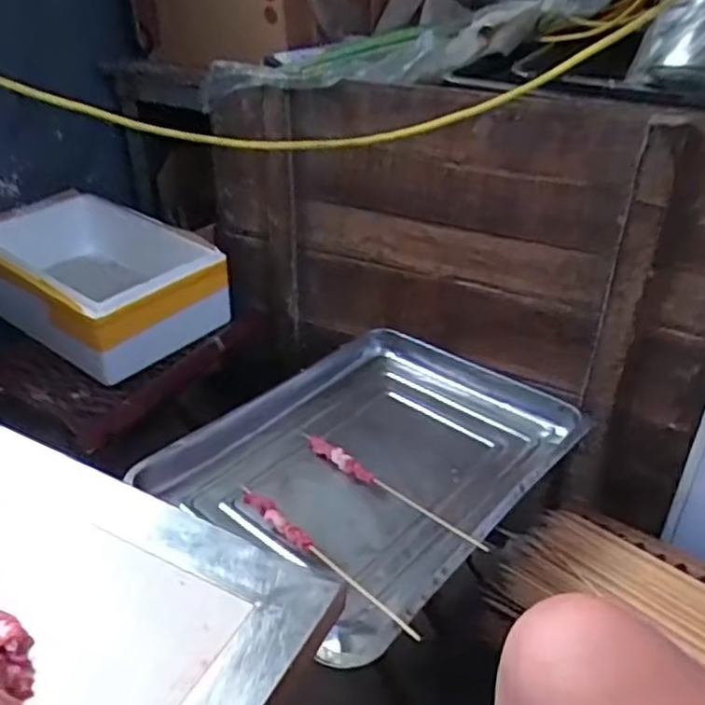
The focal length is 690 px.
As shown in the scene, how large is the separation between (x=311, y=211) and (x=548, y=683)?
740 mm

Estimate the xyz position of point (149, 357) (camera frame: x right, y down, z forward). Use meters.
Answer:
(-0.286, 0.007, 0.974)

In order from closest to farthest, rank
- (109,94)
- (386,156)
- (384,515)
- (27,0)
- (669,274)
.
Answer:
(384,515)
(669,274)
(386,156)
(27,0)
(109,94)

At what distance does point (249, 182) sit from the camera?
1026mm

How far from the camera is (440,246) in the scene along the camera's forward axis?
0.951 m

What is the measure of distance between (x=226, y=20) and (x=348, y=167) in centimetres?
33.3

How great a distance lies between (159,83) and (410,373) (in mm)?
633

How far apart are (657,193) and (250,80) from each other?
0.532 metres

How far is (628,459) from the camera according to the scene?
36.95 inches

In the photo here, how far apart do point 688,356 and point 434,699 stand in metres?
0.512

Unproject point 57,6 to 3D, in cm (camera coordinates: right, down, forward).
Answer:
(-45.4, -53.3, 106.3)

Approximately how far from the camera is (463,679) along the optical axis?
32.39 inches

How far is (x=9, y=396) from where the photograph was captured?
0.914 metres

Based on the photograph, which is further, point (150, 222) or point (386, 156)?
point (150, 222)

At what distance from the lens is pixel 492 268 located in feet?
3.024

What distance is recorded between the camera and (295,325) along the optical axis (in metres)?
1.120

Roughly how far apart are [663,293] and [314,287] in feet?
1.647

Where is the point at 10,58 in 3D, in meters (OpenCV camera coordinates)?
(-0.552, -0.475, 1.114)

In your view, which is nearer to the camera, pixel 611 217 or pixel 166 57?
pixel 611 217

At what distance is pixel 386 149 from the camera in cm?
89.6

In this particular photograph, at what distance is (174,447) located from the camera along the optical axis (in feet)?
2.506

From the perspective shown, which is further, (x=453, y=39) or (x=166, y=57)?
(x=166, y=57)

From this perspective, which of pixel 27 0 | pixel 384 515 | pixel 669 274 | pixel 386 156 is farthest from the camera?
pixel 27 0
